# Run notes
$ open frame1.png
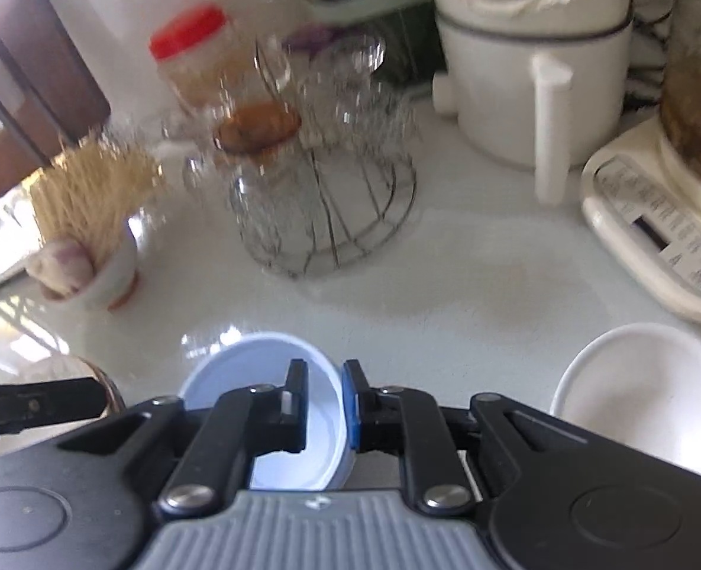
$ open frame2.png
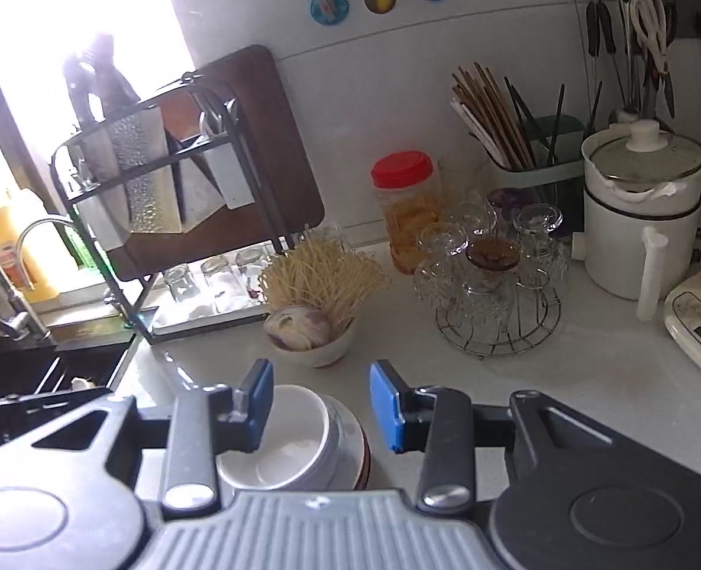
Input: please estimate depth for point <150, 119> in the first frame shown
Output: 20.4 inches
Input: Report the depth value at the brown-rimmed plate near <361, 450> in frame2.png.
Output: 15.7 inches
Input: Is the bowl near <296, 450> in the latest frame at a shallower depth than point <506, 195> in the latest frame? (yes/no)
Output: yes
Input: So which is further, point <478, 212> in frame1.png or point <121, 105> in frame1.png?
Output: point <121, 105> in frame1.png
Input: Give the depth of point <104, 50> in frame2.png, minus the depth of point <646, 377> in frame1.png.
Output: 8.2 inches
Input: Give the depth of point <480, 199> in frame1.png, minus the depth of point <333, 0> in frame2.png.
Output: -6.7 inches
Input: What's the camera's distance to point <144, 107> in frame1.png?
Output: 19.9 inches
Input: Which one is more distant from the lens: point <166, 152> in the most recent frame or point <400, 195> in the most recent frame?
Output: point <400, 195> in the most recent frame
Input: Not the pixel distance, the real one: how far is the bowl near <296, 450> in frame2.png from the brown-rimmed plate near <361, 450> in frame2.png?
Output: 3.4 inches
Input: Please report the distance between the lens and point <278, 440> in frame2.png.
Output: 18.1 inches
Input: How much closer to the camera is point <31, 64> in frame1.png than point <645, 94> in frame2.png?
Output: 5.5 inches
